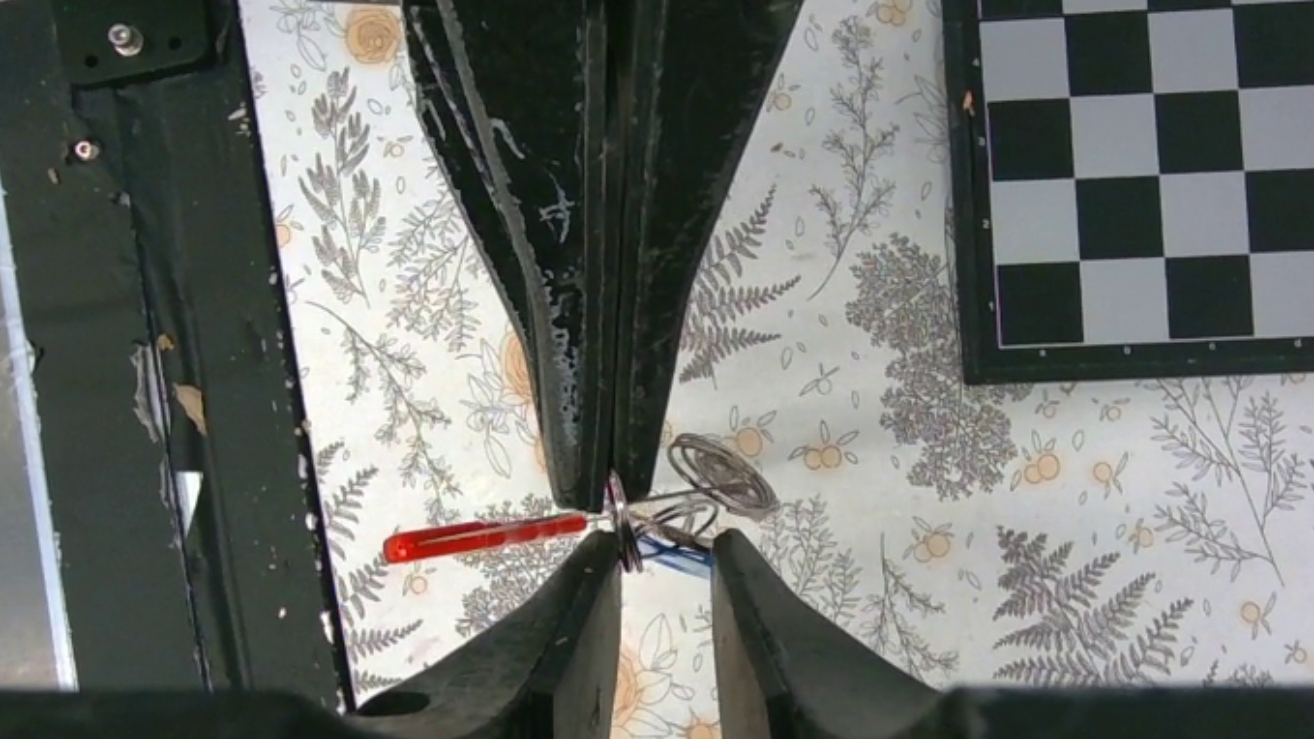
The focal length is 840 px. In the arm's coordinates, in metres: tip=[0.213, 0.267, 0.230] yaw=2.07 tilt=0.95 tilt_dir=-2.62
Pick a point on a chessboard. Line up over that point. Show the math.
Chessboard: pixel (1218, 118)
Where the gripper would land: (689, 519)
Offset right in the picture ≈ 0.227 m
Offset up in the picture ≈ 0.169 m
Picture right, in the arm's axes = (cos(yaw), sin(yaw)) = (cos(2.07), sin(2.07)) = (-0.479, 0.878)
Picture up, in the arm's axes = (-sin(yaw), cos(yaw)) = (-0.878, -0.479)
Move = offset right · picture right + offset up · picture up = 0.227 · (-0.479, 0.878) + 0.169 · (-0.878, -0.479) = (-0.257, 0.118) m
Goal = tip + move = (0.213, 0.267) + (-0.257, 0.118) = (-0.044, 0.385) m
Length of the move = √((-0.257)² + 0.118²) = 0.283 m
Lined up before the move (within 0.02 m)? 0.283 ≥ 0.02, so no
